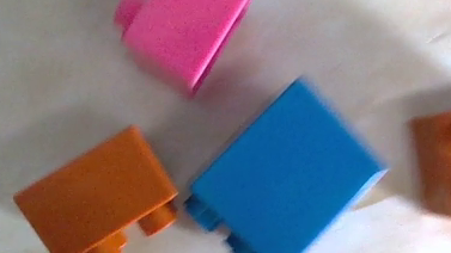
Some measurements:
1. From the camera, how far is the pink lego at pixel column 177, row 29?
10.8 centimeters.
2. How much is the width of the orange brick at pixel column 116, row 185?
3.2 centimeters.
3. How far does the camera sit from the orange brick at pixel column 116, row 185?
10.8 centimeters.
